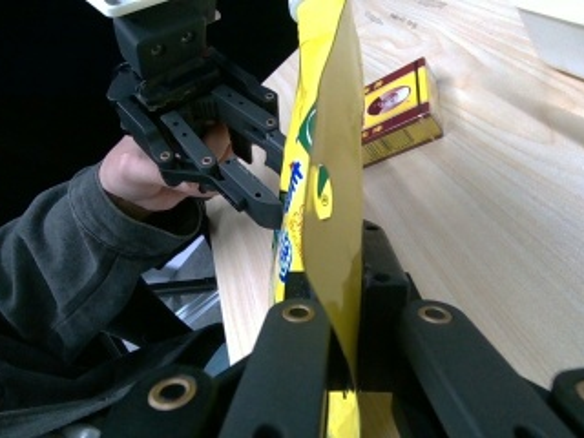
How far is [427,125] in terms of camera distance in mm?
246

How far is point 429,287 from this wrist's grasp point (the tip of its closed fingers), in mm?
115

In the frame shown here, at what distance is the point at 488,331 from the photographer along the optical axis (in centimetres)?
17.5

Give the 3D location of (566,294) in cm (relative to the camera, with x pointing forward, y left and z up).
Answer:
(16.2, -11.5, -3.2)

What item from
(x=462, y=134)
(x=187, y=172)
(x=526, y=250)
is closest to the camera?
(x=526, y=250)

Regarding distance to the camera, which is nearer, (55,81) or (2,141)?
(55,81)

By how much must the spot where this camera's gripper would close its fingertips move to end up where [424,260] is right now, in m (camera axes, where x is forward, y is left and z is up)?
(0.104, -0.061, -0.016)

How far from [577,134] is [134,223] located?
311mm

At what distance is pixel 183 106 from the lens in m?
0.239

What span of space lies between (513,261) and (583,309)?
0.035 metres

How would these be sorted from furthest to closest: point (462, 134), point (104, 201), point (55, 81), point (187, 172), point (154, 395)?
point (55, 81) > point (104, 201) > point (462, 134) > point (187, 172) > point (154, 395)

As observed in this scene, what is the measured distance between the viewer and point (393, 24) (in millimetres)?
365

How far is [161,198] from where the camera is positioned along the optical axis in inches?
12.70

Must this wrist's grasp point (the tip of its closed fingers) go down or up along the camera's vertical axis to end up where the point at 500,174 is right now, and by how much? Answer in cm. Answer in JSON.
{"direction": "up", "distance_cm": 3.1}

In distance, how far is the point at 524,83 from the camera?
0.759ft

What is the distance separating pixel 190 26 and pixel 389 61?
7.25 inches

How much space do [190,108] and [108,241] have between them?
0.550ft

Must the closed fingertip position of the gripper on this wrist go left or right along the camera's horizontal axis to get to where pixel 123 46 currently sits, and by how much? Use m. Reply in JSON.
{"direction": "left", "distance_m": 0.107}

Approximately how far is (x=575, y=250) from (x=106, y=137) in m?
1.144

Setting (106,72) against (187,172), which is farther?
(106,72)

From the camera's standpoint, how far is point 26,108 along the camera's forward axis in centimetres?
99.6

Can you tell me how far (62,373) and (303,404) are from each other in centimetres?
46.2

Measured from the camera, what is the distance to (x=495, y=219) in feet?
0.657

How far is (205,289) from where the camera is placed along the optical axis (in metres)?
1.419

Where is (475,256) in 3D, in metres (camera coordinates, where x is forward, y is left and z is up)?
(0.197, -0.093, -0.019)

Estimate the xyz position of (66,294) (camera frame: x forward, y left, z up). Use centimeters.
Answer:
(37.7, 21.2, -7.1)

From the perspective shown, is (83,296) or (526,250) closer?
(526,250)
